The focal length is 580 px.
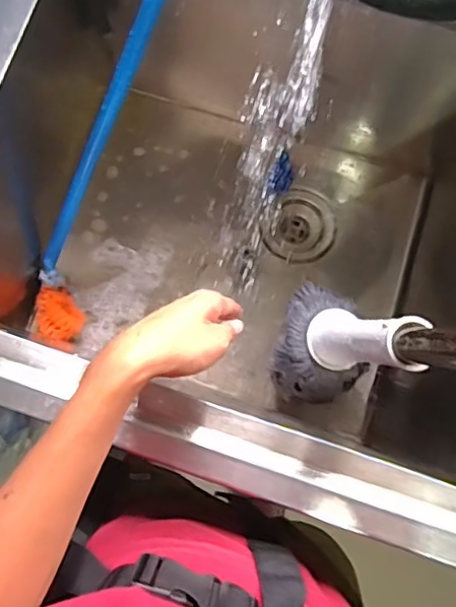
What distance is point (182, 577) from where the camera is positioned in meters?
0.410

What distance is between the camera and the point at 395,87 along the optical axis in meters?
0.887

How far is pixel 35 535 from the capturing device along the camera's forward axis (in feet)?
1.215

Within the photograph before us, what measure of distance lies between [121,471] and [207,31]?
2.267ft

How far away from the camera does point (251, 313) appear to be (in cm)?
86.9

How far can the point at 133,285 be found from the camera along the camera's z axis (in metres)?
0.846

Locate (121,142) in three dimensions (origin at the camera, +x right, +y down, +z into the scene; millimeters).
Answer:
(-164, -249, 860)

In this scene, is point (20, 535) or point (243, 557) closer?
point (20, 535)

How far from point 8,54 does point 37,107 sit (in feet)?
0.631

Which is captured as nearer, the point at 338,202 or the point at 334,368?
the point at 334,368

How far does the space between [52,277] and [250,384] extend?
1.064 ft

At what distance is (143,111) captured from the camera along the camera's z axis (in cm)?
86.7

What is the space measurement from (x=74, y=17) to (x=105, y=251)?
0.333 metres

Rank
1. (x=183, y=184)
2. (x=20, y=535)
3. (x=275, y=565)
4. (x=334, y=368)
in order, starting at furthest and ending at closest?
(x=183, y=184) > (x=334, y=368) > (x=275, y=565) > (x=20, y=535)

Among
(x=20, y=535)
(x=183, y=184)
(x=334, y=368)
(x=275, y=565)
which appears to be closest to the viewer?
(x=20, y=535)

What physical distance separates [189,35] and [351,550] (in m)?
1.590

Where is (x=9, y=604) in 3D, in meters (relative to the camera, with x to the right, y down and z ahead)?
(-0.132, 0.179, 0.361)

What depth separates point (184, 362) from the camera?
16.59 inches

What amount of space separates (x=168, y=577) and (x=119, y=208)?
58.0cm

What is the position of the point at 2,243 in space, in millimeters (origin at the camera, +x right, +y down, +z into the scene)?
(-307, -83, 764)

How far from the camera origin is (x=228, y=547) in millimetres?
488

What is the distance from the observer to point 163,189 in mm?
860

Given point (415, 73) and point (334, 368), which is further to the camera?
point (415, 73)
